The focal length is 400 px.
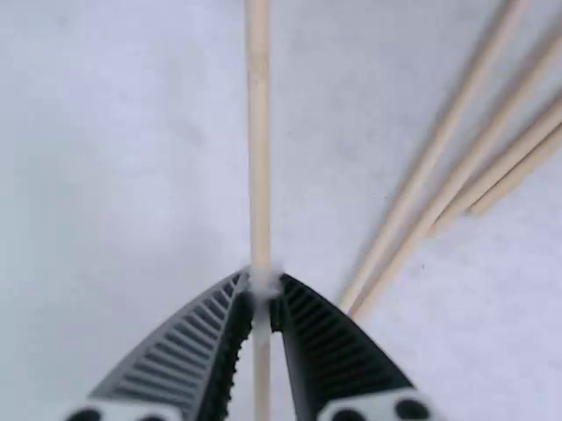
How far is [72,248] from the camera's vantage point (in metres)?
0.208

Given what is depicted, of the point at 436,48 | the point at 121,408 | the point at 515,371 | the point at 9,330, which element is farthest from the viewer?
the point at 9,330

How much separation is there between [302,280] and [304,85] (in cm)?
9.0

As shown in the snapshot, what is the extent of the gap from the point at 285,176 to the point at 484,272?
9.7 cm

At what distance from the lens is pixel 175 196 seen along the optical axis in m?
0.188

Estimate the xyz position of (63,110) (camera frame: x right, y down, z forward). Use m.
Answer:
(-0.100, -0.046, 0.181)

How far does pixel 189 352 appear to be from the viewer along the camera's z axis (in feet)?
0.305

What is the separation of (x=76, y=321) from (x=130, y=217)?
0.252 feet

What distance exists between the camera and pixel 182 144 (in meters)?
0.178

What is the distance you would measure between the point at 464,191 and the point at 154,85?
0.453 feet

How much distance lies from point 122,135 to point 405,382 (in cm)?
15.6

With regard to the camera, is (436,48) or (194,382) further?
(436,48)

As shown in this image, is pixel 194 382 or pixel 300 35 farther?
pixel 300 35

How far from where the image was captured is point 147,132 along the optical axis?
179 mm

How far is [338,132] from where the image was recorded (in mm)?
165

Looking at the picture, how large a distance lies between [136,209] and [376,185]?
11.4cm

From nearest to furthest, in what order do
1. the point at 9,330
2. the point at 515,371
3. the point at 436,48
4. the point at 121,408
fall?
the point at 121,408 → the point at 436,48 → the point at 515,371 → the point at 9,330

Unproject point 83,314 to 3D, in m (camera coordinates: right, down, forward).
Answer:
(-0.110, 0.057, 0.221)

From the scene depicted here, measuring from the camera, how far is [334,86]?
0.159 meters

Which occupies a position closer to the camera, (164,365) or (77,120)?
(164,365)

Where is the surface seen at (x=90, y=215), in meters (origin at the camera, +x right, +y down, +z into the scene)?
(-0.096, 0.002, 0.199)

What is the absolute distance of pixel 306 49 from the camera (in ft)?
0.512

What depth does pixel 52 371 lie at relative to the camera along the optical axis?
240 mm
